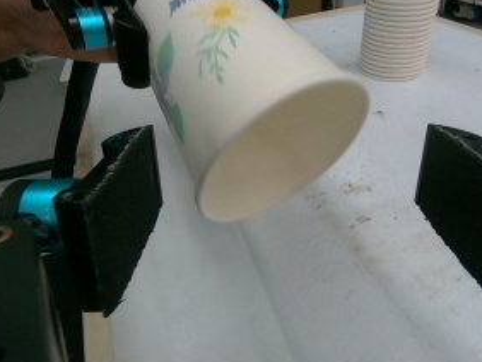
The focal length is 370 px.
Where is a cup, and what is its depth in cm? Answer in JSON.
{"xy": [238, 50], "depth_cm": 11.2}
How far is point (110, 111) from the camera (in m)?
0.387
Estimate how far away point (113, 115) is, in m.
0.380
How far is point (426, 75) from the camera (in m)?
0.406
